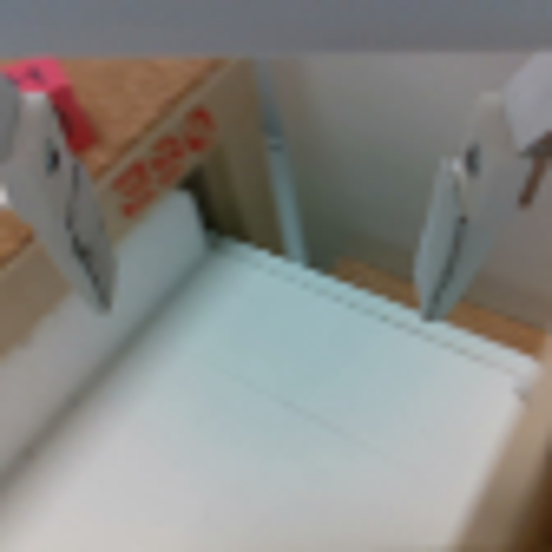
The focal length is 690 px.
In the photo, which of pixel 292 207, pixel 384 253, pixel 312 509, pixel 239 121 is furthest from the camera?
pixel 292 207

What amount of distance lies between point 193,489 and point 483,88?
280mm

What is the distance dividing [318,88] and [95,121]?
6.75 inches

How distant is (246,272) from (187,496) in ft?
0.482

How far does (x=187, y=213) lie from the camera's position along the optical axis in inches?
16.86

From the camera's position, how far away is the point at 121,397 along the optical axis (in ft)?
1.275

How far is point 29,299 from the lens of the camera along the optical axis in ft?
1.087

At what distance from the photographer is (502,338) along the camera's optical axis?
50.7 cm

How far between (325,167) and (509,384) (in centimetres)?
23.3

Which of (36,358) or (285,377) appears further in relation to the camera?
(285,377)

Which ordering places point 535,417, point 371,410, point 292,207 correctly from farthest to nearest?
point 292,207 > point 371,410 > point 535,417

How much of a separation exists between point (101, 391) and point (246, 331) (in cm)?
8.8

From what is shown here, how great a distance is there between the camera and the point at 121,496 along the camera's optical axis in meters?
0.351

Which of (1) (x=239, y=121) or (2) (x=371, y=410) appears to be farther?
(1) (x=239, y=121)

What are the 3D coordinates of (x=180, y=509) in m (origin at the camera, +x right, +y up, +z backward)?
(-0.050, -0.115, -0.342)

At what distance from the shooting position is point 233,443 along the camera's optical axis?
0.362m

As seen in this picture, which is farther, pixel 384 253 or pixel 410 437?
pixel 384 253

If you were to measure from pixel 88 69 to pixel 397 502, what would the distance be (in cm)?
29.5

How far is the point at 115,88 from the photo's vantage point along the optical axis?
389 mm

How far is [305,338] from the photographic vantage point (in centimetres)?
39.9

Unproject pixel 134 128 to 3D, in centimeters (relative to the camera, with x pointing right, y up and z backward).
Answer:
(-7.8, 7.8, -36.3)

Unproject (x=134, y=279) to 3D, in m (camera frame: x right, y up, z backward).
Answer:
(-0.087, -0.001, -0.406)

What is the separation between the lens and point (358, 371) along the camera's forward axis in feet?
1.251
